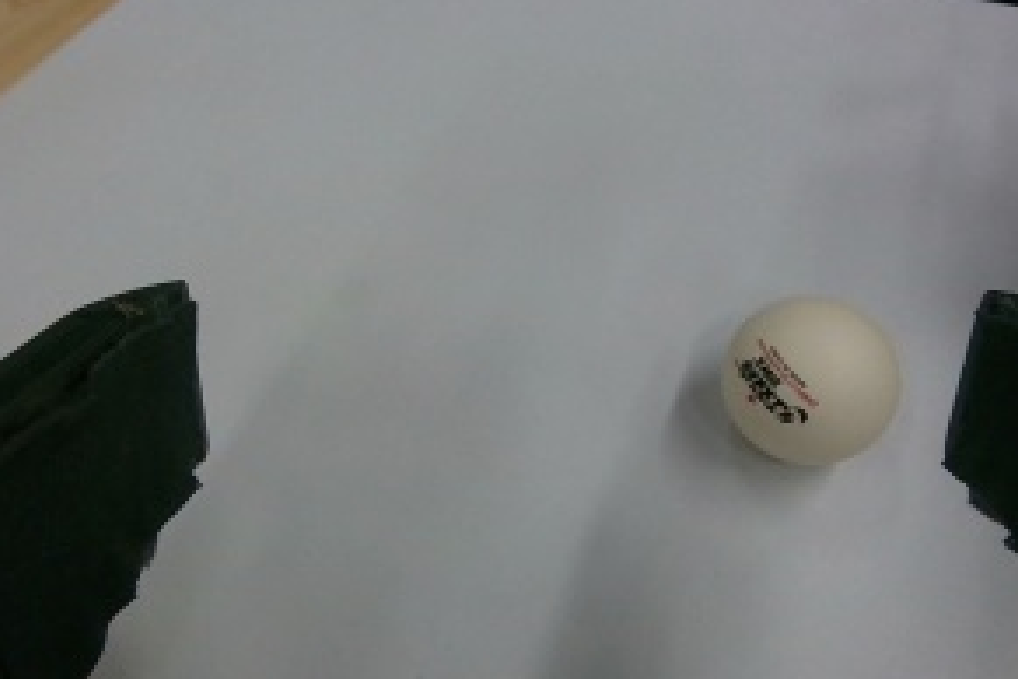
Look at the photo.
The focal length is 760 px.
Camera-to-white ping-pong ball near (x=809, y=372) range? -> 16.2 cm.
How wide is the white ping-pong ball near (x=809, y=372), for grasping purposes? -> 3.7 cm.
